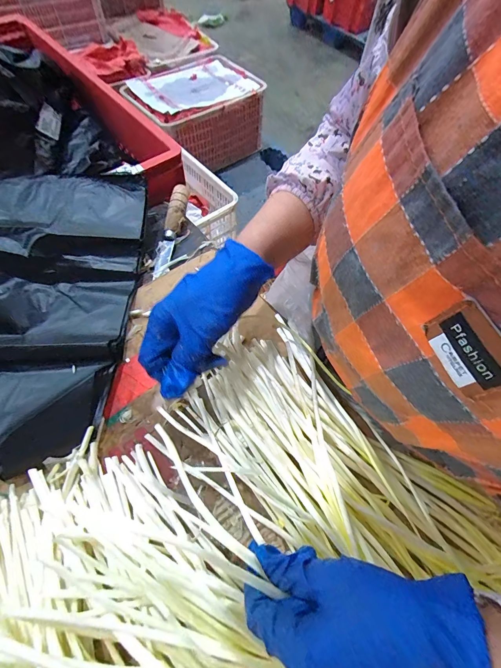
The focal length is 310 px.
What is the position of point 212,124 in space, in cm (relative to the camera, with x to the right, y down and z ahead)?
(-19.5, -106.9, 156.6)

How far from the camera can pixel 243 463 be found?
0.999 feet

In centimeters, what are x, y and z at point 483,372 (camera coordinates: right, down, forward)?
(10.6, 1.8, 14.0)

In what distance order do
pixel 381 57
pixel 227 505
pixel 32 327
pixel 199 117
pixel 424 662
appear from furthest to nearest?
pixel 199 117
pixel 32 327
pixel 227 505
pixel 381 57
pixel 424 662

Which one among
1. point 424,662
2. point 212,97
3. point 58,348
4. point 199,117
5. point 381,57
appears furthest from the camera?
point 212,97

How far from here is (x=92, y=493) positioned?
10.98 inches

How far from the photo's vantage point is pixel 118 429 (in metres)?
0.321

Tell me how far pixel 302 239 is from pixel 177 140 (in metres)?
1.463

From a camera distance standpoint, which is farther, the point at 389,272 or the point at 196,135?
the point at 196,135

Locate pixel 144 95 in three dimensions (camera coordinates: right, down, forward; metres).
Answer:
(-0.517, -1.162, 1.492)

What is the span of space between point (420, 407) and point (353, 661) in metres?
0.139

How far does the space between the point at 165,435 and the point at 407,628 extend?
0.722ft

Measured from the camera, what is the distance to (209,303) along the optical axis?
24.6 cm

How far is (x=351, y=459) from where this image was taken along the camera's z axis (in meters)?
0.300

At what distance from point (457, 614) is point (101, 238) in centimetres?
45.7

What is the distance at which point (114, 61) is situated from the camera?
1.514m

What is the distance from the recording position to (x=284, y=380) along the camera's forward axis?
332mm

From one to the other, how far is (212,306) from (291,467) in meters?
0.175

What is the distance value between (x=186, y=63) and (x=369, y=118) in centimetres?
229.0

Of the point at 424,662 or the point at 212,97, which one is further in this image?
the point at 212,97

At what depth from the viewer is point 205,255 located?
1.414ft

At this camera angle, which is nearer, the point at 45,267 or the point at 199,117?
the point at 45,267

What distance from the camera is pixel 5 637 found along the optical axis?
0.657ft
